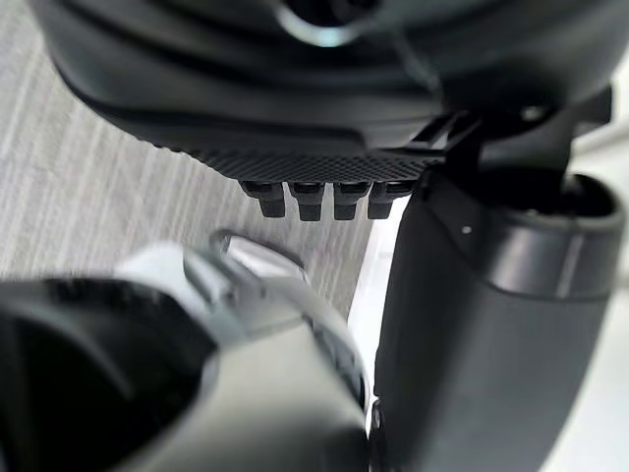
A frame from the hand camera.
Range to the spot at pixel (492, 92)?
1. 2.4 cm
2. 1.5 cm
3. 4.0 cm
3. 4.0 cm
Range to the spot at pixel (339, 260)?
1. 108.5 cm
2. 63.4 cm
2. 63.4 cm
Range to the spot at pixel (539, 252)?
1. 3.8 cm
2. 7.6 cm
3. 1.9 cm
1. 3.8 cm
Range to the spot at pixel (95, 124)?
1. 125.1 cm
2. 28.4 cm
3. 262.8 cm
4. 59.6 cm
4. 59.6 cm
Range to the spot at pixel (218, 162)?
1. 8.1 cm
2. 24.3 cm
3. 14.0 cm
1. 8.1 cm
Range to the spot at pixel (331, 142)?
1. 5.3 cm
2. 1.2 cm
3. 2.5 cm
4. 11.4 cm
1. 5.3 cm
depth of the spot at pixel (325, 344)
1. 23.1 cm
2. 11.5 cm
2. 11.5 cm
